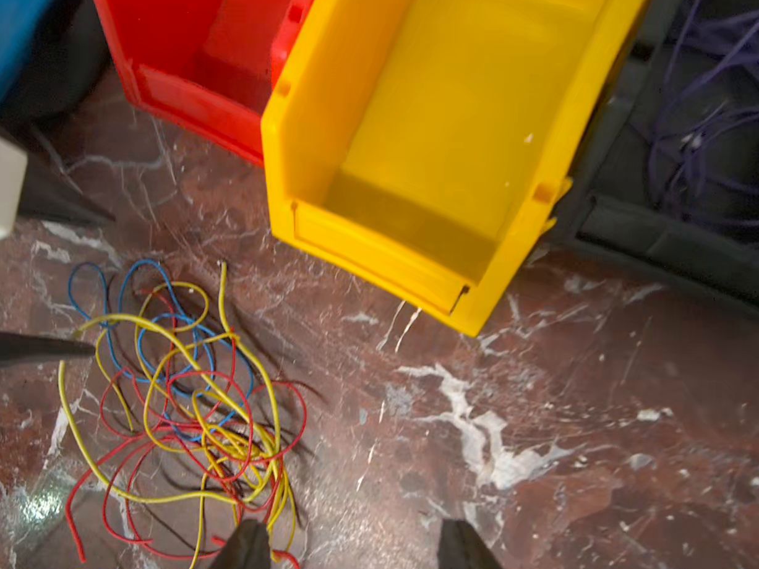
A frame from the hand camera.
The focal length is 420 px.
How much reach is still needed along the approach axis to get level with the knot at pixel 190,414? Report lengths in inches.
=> The knot at pixel 190,414: 5.8 inches.
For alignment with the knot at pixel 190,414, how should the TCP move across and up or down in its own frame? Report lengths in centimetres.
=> It's 10.6 centimetres to the left and 9.5 centimetres down in the gripper's frame.
